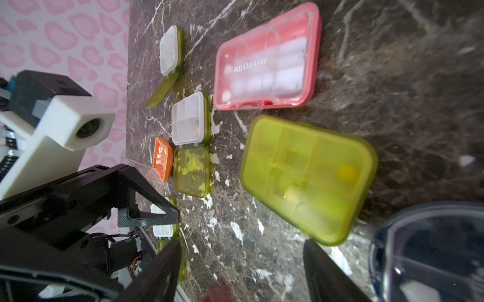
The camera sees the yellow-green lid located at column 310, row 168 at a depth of 11.9 centimetres.
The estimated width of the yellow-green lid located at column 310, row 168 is 9.6 centimetres.
